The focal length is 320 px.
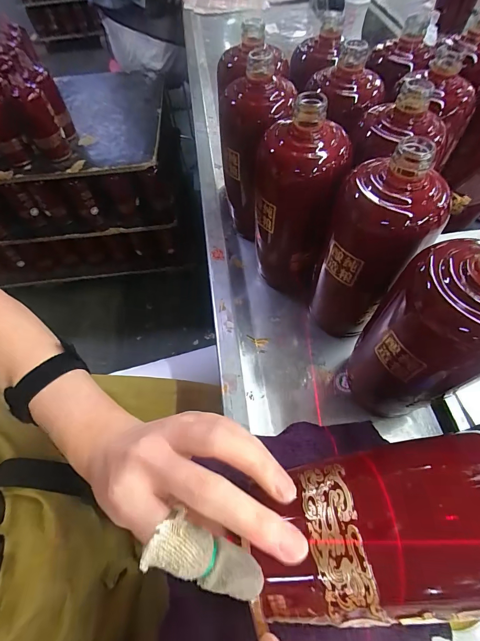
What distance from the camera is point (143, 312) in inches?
46.99

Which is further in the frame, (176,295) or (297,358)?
(176,295)

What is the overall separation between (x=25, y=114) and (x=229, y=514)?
1002 mm

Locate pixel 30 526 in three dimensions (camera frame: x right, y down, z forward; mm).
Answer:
(-183, 180, 277)

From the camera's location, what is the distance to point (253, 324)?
14.20 inches

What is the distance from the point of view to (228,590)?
0.528 ft

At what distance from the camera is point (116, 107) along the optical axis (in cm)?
100.1

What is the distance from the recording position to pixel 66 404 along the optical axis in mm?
253

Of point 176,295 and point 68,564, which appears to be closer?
point 68,564

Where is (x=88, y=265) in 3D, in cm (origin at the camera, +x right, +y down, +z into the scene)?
(-56.7, -20.7, 119.3)

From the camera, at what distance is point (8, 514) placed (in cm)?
28.7

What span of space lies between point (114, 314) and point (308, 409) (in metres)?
1.036

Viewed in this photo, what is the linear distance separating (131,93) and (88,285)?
669 mm

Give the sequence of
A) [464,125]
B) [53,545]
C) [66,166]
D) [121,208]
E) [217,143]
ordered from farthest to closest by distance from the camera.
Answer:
[121,208] → [66,166] → [217,143] → [464,125] → [53,545]

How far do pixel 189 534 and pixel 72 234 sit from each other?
1072 millimetres

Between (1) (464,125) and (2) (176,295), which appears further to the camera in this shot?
(2) (176,295)

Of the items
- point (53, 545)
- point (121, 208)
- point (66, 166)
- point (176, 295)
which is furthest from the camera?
point (176, 295)

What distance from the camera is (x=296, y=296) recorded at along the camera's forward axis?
1.242ft

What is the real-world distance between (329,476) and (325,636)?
0.327 ft

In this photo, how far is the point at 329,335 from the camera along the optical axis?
0.357m

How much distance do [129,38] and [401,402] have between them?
150.3 cm

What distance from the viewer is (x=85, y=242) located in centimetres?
115.8

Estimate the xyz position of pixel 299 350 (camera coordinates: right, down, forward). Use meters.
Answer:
(0.064, 0.032, 0.344)
